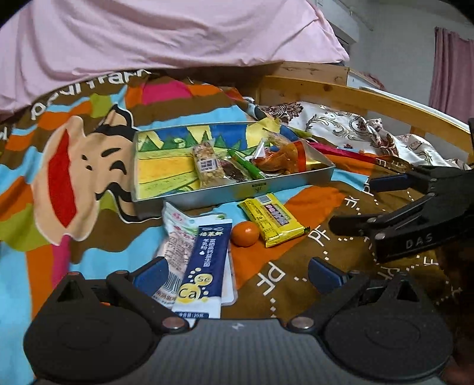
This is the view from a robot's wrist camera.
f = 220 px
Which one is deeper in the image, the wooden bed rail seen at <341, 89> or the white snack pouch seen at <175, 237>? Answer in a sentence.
Out of the white snack pouch seen at <175, 237> and the wooden bed rail seen at <341, 89>, the one further from the camera is the wooden bed rail.
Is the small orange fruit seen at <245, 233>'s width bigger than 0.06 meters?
no
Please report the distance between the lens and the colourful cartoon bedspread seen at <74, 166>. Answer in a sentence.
In camera coordinates, the colourful cartoon bedspread seen at <74, 166> has a depth of 29.2 centimeters.
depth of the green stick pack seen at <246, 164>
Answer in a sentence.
The z-distance from the camera to the green stick pack seen at <246, 164> is 38.8 centimeters.
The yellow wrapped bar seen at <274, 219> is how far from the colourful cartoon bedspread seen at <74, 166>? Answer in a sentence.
The colourful cartoon bedspread seen at <74, 166> and the yellow wrapped bar seen at <274, 219> are 33.5 centimeters apart.
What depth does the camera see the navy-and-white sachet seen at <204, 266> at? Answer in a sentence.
The distance from the camera to the navy-and-white sachet seen at <204, 266> is 20.5 centimeters.
